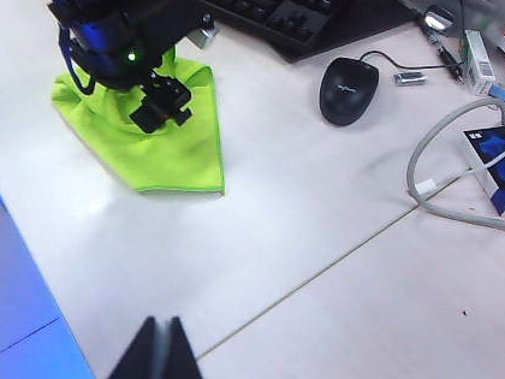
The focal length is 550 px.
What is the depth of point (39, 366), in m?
1.16
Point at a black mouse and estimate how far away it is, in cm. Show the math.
Location: (351, 80)
Opposite edges: (322, 80), (369, 103)
Size in pixels = sqrt((369 - 322)^2 + (103 - 80)^2) = 52 px
Actual size: about 5.8 cm
Distance from the camera = focal length * actual size / size in pixels = 550 * 5.8 / 52 = 61.3 cm
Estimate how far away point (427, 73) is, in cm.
69.5
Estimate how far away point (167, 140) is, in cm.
59.5
